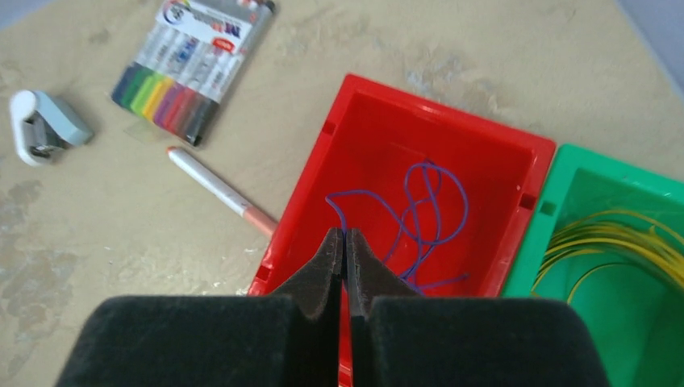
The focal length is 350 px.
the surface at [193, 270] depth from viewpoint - 28.4 centimetres
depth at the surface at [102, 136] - 31.8 centimetres
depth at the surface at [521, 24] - 26.7 centimetres
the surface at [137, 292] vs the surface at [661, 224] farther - the surface at [137, 292]
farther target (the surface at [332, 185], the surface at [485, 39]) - the surface at [485, 39]
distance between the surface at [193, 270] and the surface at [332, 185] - 14.8 centimetres
